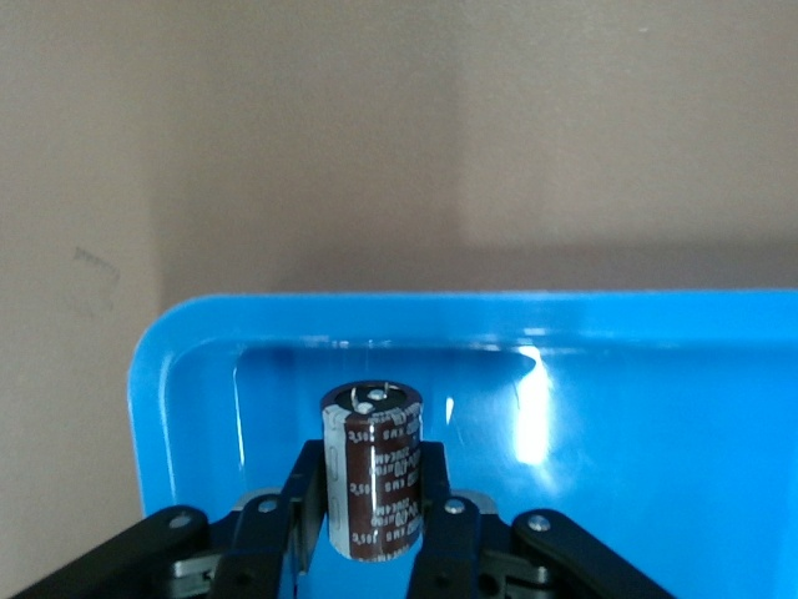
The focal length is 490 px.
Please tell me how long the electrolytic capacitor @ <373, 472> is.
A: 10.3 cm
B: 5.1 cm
B
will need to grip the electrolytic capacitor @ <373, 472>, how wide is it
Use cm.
2.7 cm
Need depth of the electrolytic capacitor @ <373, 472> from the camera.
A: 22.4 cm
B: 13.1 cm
B
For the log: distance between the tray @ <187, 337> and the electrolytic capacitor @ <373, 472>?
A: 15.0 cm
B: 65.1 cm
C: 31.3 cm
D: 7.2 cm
D
